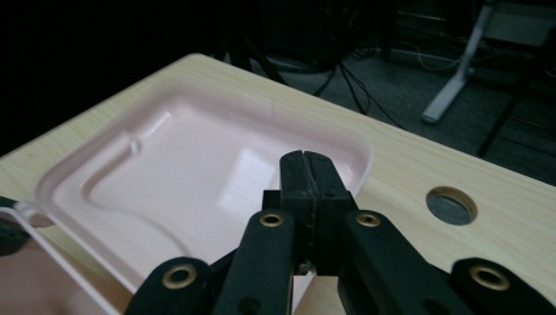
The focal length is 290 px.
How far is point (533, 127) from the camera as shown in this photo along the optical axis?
47.20 inches

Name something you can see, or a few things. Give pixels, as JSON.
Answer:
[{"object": "lid", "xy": [177, 177]}]

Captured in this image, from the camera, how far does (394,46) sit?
176.4 cm

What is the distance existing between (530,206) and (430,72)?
1464 mm

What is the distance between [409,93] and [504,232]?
4.288 ft

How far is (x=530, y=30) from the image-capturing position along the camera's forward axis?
117.2 cm

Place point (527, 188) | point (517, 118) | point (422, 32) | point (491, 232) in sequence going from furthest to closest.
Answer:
point (422, 32) > point (517, 118) > point (527, 188) > point (491, 232)

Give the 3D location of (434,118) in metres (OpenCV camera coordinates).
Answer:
(0.697, -0.173, 1.250)

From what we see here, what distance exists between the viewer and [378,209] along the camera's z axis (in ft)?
1.007

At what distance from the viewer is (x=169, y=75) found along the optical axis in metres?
0.552

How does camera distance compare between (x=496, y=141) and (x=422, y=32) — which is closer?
(x=496, y=141)

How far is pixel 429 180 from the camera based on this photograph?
1.072 feet

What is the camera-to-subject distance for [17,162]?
0.422m

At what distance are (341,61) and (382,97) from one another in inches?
15.55

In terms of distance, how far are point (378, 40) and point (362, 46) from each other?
4.82 inches

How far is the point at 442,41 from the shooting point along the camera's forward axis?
1.712m

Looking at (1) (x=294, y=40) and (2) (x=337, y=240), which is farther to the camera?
(1) (x=294, y=40)

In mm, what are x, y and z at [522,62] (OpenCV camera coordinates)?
(1320, -514, 1517)
